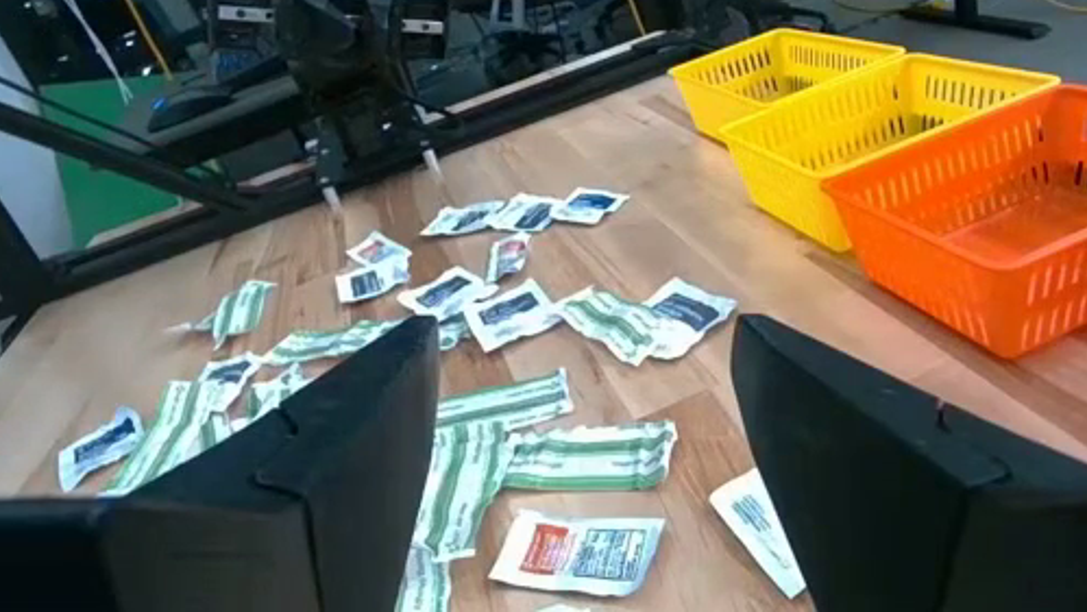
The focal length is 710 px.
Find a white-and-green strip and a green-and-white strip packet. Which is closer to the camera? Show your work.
White-and-green strip: at (523, 404), depth: about 35.9 cm
Green-and-white strip packet: at (587, 458), depth: about 31.5 cm
Comparison: 31.5 < 35.9
Answer: green-and-white strip packet
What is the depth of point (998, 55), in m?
2.486
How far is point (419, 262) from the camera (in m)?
0.538
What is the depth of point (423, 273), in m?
0.521
